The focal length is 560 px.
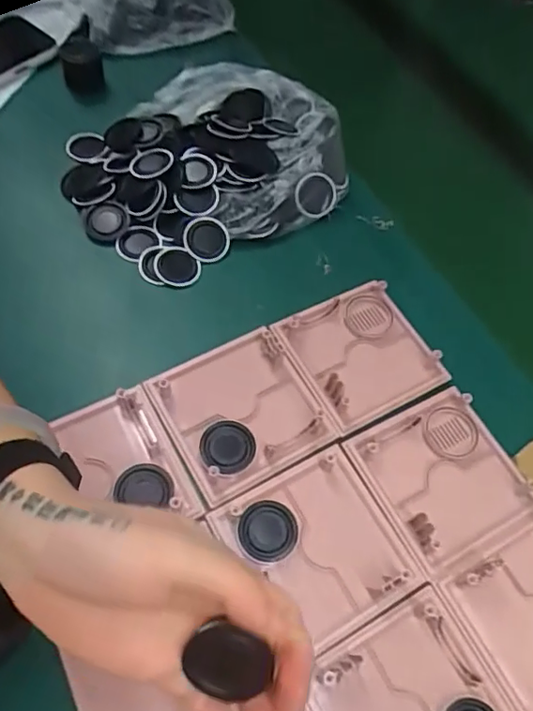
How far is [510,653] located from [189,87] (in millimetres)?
551

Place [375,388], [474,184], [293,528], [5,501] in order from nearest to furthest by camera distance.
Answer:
[5,501]
[293,528]
[375,388]
[474,184]

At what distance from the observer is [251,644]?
0.781 ft

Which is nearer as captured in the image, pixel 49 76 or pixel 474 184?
pixel 49 76

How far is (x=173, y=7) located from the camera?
64.1 cm

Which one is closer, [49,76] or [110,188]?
[110,188]

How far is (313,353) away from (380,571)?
0.568ft

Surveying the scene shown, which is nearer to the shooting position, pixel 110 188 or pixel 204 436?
pixel 204 436

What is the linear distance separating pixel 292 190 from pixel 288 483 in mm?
271

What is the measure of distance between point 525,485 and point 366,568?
135 millimetres

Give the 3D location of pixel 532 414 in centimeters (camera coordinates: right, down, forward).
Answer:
(25.1, 5.5, 53.0)

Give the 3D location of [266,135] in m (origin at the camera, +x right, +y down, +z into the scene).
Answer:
(0.000, -0.214, 0.547)

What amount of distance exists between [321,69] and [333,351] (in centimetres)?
56.4

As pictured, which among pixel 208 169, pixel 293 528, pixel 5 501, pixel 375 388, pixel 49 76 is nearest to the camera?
pixel 5 501

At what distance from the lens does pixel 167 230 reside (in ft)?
1.654

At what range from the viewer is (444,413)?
1.409ft

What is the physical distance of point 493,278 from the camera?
606mm

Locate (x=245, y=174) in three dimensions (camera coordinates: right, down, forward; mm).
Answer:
(-20, -167, 520)

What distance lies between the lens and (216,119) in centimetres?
55.1

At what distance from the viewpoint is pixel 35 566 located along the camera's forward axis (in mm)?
219

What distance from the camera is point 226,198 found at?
504mm

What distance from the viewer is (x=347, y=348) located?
460mm

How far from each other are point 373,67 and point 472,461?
560 mm
